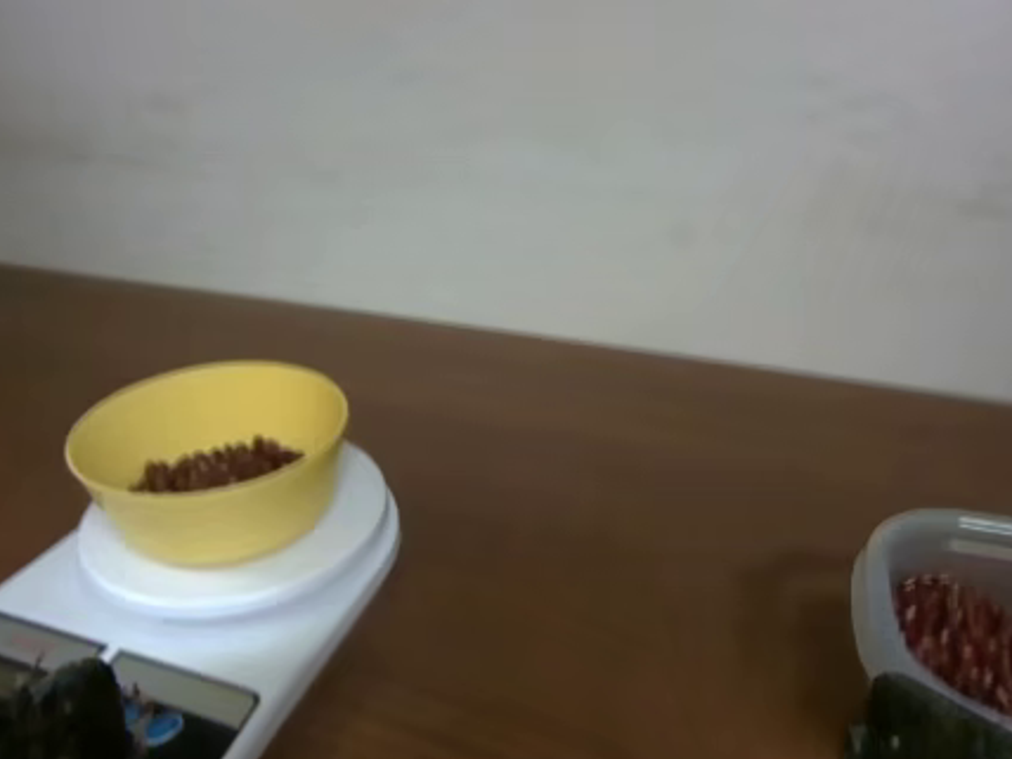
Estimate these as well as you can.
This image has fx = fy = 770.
narrower than 5 centimetres, the bowl at pixel (202, 405)? (yes/no) Answer: no
Estimate the distance between the camera and the bowl at pixel (202, 405). Answer in cm. Reply in plain English. Answer: In camera coordinates, the bowl at pixel (202, 405) has a depth of 39.0 centimetres.
